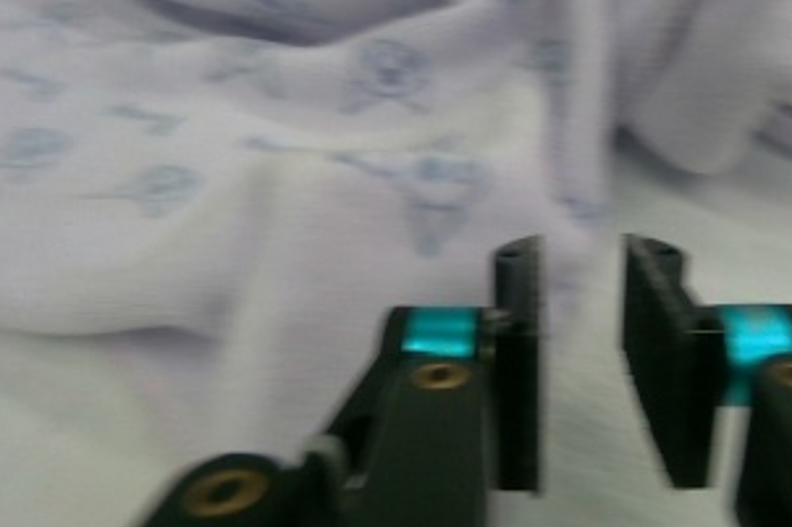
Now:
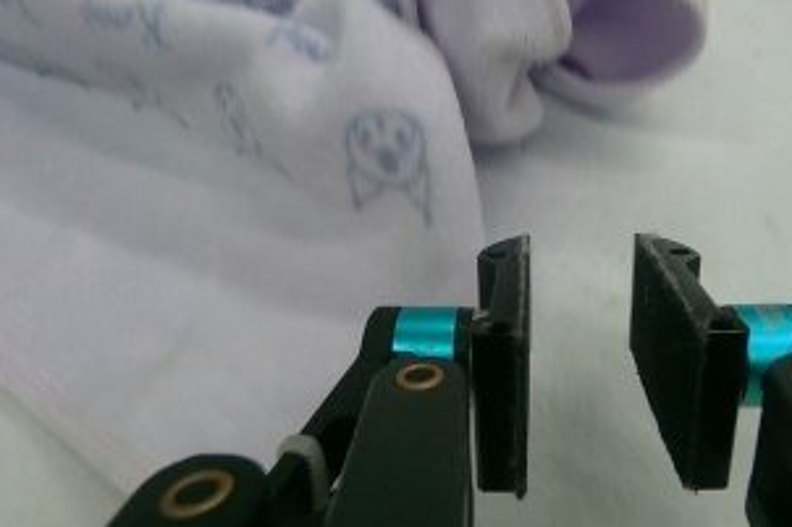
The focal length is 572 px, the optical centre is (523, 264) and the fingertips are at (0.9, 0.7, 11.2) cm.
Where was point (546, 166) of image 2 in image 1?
[733, 201]
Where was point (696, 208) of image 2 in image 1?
out of view
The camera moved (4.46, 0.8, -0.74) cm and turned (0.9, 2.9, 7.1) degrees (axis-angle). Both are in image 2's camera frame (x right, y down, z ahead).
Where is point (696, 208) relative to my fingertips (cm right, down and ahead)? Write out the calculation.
In image 1: out of view, so can't triangulate
Depth by eye ≈ 16.0 cm
Right of the camera = (x − centre x) × depth / focal length = (696 − 523) × 16.0 / 572 = 4.8 cm
Down from the camera = (y − centre y) × depth / focal length = (208 − 264) × 16.0 / 572 = -1.6 cm
Offset = (right, down, depth) − fingertips = (4.8, -1.6, 16.0) − (0.9, 0.7, 11.2) = (3.9, -2.3, 4.8) cm
If I closed now, would that point be between the fingertips? no
